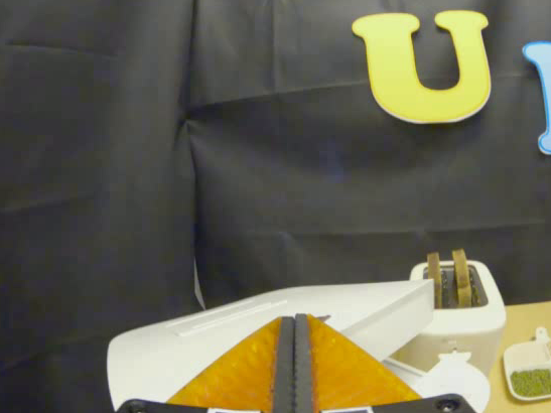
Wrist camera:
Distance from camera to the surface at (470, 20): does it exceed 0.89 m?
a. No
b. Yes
a. No
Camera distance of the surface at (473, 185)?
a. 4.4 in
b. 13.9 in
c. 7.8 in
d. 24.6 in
d. 24.6 in
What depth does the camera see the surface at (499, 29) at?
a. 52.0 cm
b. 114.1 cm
a. 52.0 cm
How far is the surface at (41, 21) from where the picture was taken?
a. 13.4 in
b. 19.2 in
b. 19.2 in
